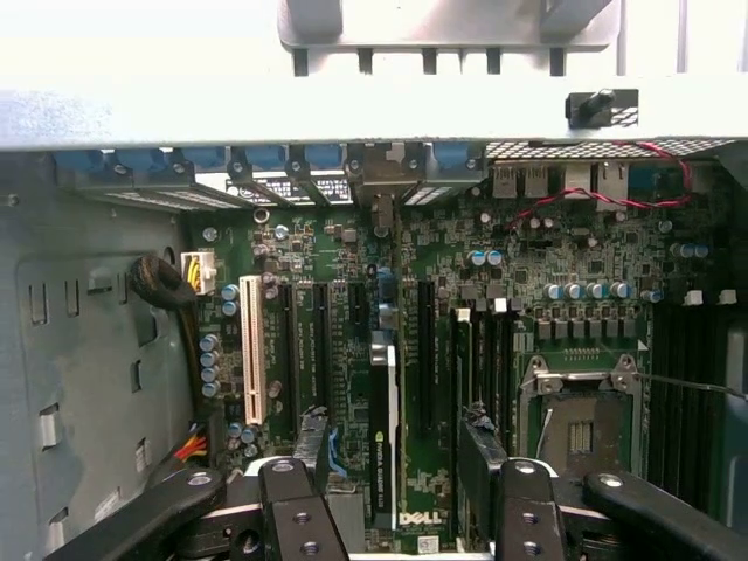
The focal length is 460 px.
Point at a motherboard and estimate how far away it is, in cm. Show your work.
Pixel: (497, 310)
Edges: (203, 394), (652, 338)
Size in the image = sqrt((652 - 203)^2 + (394 - 338)^2) = 452 px
Actual size ≈ 27.3 cm
Distance from the camera = focal length * actual size / size in the image = 460 * 27.3 / 452 = 27.8 cm
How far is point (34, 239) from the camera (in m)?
0.15
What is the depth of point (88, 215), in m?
0.18
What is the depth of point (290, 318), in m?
0.27
